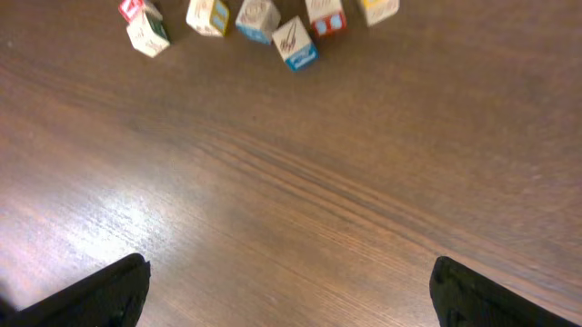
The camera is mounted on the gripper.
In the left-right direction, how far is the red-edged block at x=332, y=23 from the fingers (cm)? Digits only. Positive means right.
3.9

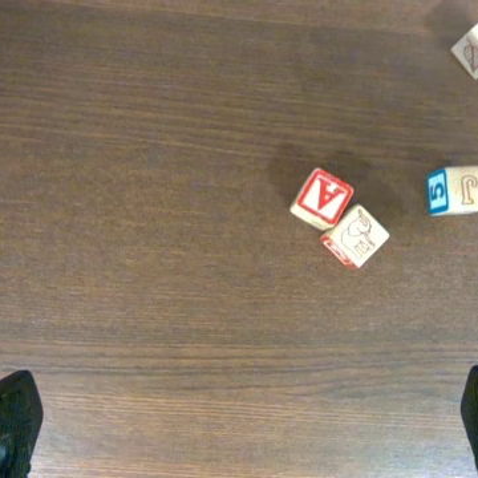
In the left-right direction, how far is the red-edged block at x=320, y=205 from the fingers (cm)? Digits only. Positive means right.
4.4

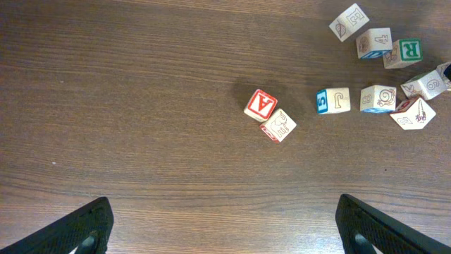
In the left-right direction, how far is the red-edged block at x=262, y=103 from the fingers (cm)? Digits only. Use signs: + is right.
4.6

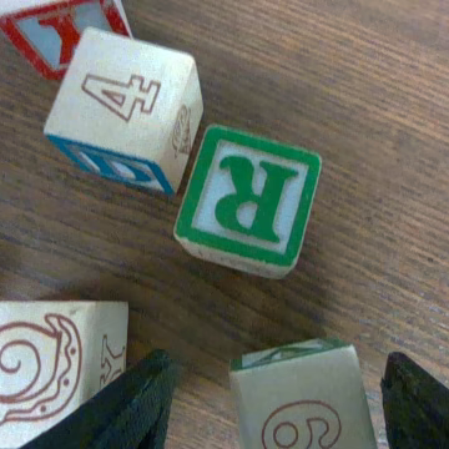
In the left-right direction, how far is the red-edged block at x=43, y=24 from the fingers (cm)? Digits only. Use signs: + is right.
-6.4

